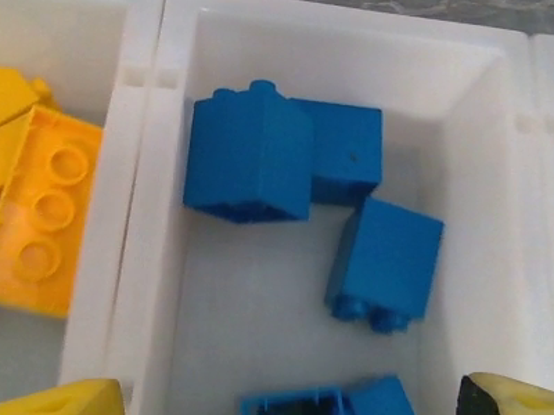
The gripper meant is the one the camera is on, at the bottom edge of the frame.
tcp to the blue lego at pixel (387, 253) along the approach axis, how far
Report lengths in centimeters.

Approx. 10.2 cm.

Check whether the end effector's approach axis comes within 1 cm of the small blue plastic brick at pixel (346, 166). Write 1 for yes and 0 for no.

0

Operator check: the blue lego at pixel (387, 253) left or right of TCP?

Right.

Robot self-check: advance 29 cm in gripper direction; still short of the small blue plastic brick at pixel (346, 166)? Write 1 for yes and 0 for no.

0

